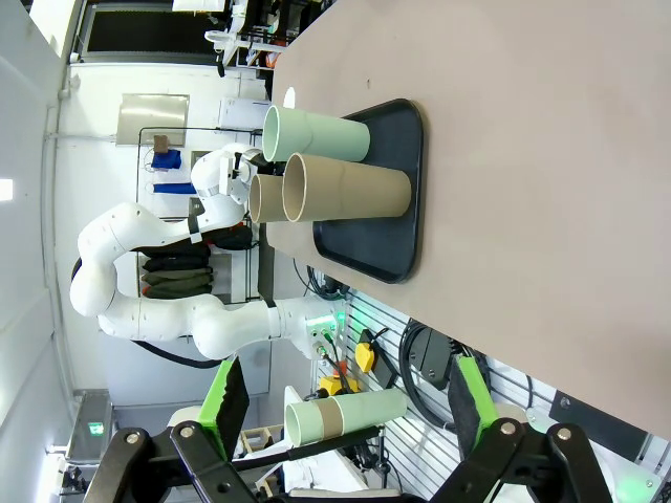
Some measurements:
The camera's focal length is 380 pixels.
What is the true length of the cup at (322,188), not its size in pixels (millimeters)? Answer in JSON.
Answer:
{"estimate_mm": 172}
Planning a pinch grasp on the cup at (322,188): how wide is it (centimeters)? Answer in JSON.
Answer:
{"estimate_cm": 7.1}
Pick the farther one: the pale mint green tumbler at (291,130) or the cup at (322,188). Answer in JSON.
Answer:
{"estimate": "pale mint green tumbler"}
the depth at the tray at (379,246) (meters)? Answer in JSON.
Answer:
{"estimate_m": 0.582}
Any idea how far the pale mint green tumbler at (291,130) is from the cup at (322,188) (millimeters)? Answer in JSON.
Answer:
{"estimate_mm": 140}
